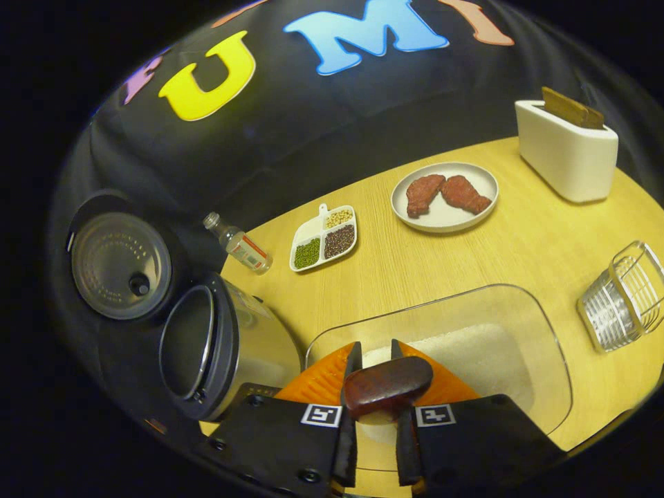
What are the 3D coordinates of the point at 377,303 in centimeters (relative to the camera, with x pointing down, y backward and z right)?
(9.6, -32.8, 6.8)

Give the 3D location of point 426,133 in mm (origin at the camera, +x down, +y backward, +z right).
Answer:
(-389, -529, 256)

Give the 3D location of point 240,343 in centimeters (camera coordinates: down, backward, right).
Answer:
(10.8, -20.0, -10.1)

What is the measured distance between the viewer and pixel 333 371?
10.4 centimetres

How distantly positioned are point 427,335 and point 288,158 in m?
0.61

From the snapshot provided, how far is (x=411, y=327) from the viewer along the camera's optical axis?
0.27 m

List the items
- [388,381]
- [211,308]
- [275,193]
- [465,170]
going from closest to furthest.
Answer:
[388,381] → [211,308] → [465,170] → [275,193]

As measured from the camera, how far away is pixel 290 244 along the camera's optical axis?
1.907 feet

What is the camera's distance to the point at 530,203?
27.9 centimetres

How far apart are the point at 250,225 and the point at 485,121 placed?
899 mm

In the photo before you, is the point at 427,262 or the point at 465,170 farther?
the point at 465,170

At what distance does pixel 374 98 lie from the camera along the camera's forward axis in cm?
46.2

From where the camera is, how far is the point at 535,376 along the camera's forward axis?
0.13 meters

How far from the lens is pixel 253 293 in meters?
0.53

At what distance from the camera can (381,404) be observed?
0.205 ft

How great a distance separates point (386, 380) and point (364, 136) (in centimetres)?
64.2

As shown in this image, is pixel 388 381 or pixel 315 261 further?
pixel 315 261

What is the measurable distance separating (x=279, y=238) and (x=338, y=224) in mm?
213

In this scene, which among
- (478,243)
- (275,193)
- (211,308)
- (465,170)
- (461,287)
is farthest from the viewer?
(275,193)

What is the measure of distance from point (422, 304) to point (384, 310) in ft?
0.20

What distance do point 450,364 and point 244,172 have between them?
736 millimetres

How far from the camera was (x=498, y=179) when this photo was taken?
362 mm

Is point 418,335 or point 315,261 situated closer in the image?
point 418,335
